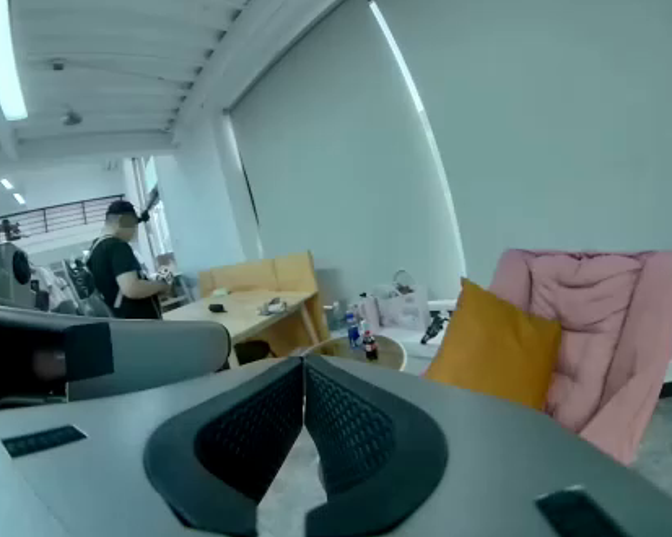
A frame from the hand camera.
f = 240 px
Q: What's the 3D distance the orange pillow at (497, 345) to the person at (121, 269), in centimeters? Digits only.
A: 146.3
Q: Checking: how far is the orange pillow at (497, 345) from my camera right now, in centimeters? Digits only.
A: 65.9
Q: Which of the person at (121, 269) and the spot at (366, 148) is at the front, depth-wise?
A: person at (121, 269)
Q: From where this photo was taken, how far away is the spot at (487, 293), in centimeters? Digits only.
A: 77.8
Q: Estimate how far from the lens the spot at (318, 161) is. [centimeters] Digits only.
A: 162.2
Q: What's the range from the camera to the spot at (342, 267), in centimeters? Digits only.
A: 181.5
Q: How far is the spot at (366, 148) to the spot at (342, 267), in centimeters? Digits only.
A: 85.3
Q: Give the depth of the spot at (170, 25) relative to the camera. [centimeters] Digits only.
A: 100.8
